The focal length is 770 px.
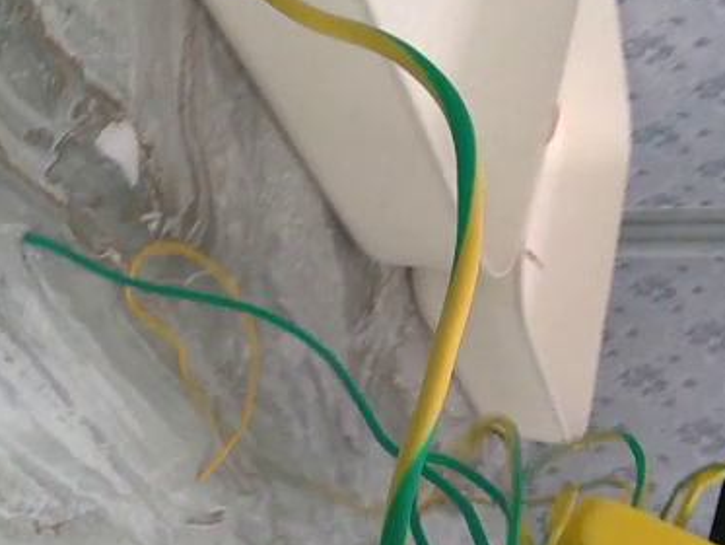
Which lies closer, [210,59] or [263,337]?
[210,59]

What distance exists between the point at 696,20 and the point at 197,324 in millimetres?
566

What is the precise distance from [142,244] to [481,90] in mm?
293

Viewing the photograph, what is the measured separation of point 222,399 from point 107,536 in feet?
0.247

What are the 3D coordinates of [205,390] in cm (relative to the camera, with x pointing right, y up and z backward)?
(-6.3, -4.7, -30.4)

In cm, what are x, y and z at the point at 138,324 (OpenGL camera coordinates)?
(-7.9, -1.9, -27.2)

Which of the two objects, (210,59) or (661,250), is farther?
(661,250)

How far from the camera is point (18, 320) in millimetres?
227

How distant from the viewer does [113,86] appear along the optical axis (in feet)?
0.860

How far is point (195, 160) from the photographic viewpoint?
30.0 cm

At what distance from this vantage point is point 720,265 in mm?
863

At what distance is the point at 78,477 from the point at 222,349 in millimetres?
85

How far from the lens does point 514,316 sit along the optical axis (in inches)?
17.46

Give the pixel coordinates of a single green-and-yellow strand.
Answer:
(459,300)

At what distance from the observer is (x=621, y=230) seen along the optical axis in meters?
0.912

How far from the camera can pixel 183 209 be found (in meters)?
0.294

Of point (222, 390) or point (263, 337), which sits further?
point (263, 337)

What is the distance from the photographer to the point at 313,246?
0.379 metres
